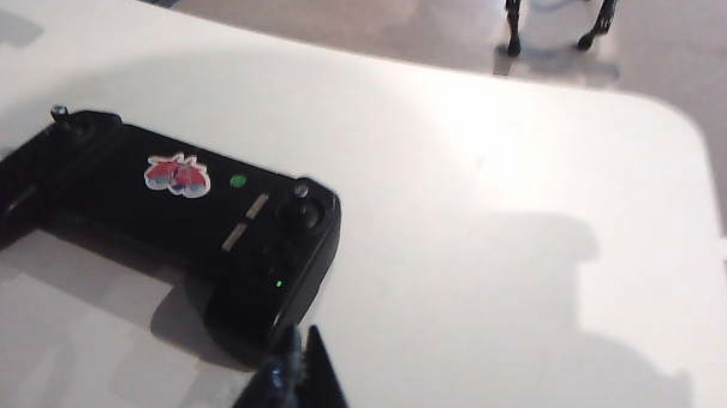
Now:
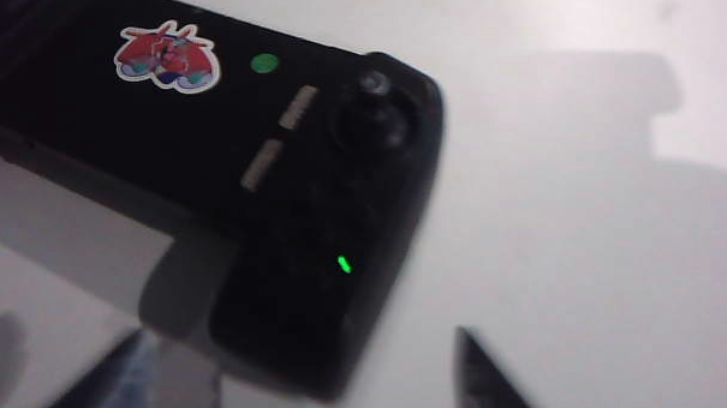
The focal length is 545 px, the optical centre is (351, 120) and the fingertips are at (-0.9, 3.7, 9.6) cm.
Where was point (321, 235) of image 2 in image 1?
[267, 270]
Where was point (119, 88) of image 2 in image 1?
[147, 193]
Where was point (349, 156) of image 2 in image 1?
[285, 232]
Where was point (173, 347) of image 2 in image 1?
[173, 347]
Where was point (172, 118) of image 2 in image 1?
[180, 211]
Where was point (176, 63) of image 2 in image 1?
[183, 179]
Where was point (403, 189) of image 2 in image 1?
[314, 248]
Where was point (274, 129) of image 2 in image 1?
[242, 218]
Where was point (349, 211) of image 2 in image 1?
[284, 259]
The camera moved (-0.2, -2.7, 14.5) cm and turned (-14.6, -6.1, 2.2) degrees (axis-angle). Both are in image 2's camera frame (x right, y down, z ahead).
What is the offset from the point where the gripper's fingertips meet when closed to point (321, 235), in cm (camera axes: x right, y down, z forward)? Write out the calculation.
Same point in image 1: (267, 270)
Lens distortion: small
With the camera's turn undone = (267, 270) rotated by (14.6, 6.1, -2.2) degrees = (331, 129)
Shift in y = 129 − 235 = -106 px
Pixels from centre = 129 − 120 = 9 px
Depth = (focal length × move down − pixels from centre × move ahead) / shift = (545 × (-2.7) − 9 × 14.5) / (-106) = (-1471.5 − 130.5) / (-106) = -1602 / (-106) = 15.1 cm
Right of the camera = (x − centre x) × depth / focal length = (321 − 351) × 15.1 / 545 = -0.8 cm
Down from the camera = (y − centre y) × depth / focal length = (235 − 120) × 15.1 / 545 = 3.2 cm
Offset = (right, down, depth) − fingertips = (-0.8, 3.2, 15.1) − (-0.9, 3.7, 9.6) = (0.1, -0.5, 5.5) cm
Would the fingertips close on that exact spot? no
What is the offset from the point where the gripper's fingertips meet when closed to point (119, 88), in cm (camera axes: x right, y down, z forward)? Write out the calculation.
Same point in image 1: (147, 193)
Lens distortion: small
With the camera's turn undone = (147, 193) rotated by (14.6, 6.1, -2.2) degrees = (212, 60)
Shift in x = 212 − 119 = 93 px
Pixels from centre = 212 − 351 = -139 px
Depth = (focal length × move right − pixels from centre × move ahead) / shift = (545 × (-0.2) − (-139) × 14.5) / 93 = (-109 − (-2015.5)) / 93 = 1906.5 / 93 = 20.5 cm
Right of the camera = (x − centre x) × depth / focal length = (119 − 351) × 20.5 / 545 = -8.7 cm
Down from the camera = (y − centre y) × depth / focal length = (88 − 120) × 20.5 / 545 = -1.2 cm
Offset = (right, down, depth) − fingertips = (-8.7, -1.2, 20.5) − (-0.9, 3.7, 9.6) = (-7.8, -4.9, 10.9) cm
Would the fingertips close on that exact spot? no
